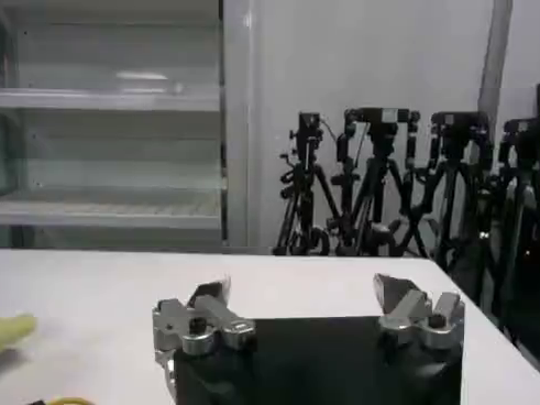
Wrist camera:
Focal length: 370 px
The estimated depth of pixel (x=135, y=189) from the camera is 150 centimeters.
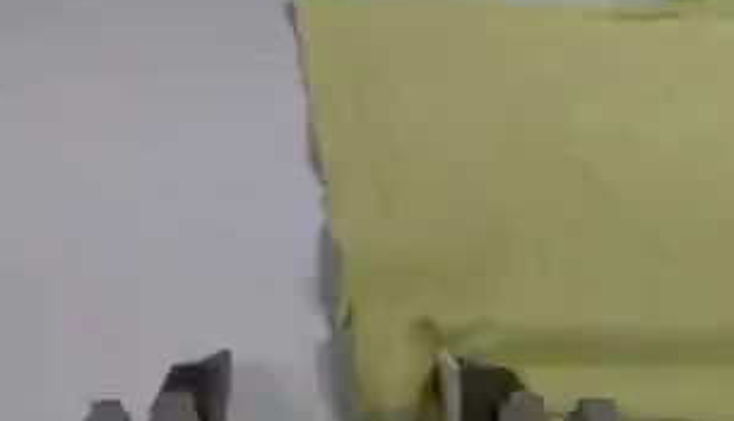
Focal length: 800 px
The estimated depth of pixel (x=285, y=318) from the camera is 23 centimeters.
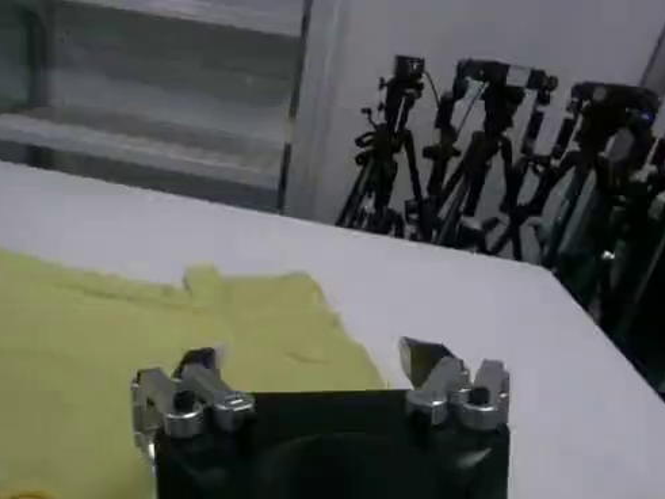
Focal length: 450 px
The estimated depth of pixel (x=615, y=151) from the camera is 122 centimeters.
